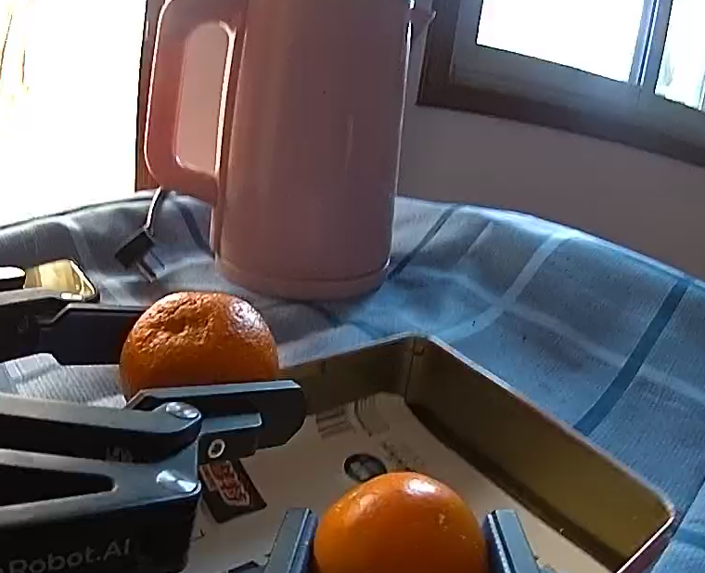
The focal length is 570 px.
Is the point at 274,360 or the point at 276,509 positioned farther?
the point at 276,509

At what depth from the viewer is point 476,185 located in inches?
48.44

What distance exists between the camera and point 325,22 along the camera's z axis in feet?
1.140

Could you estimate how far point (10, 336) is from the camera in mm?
143

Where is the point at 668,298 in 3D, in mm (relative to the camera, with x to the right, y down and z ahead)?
(224, 2, 362)

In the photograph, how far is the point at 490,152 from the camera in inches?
47.47

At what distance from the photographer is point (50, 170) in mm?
1069

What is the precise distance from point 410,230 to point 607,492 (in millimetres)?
338

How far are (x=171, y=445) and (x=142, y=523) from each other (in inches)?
1.01

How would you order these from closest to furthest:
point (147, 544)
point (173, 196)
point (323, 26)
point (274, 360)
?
point (147, 544) → point (274, 360) → point (323, 26) → point (173, 196)

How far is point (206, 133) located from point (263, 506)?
1.041 feet

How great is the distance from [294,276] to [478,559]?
317mm

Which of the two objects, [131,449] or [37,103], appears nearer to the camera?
[131,449]

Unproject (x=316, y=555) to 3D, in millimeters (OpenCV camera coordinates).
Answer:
(-7, 51, 100)

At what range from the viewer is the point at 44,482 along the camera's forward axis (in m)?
0.079

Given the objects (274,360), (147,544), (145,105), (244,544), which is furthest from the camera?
(145,105)

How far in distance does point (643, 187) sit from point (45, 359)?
1.419m

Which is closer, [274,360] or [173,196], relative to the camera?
[274,360]

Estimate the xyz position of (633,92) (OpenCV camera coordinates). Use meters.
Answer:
(0.697, -0.523, 1.277)

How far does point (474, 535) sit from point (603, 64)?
147.5cm

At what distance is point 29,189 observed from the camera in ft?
3.547

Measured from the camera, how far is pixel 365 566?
0.092 metres

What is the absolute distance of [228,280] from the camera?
417 millimetres
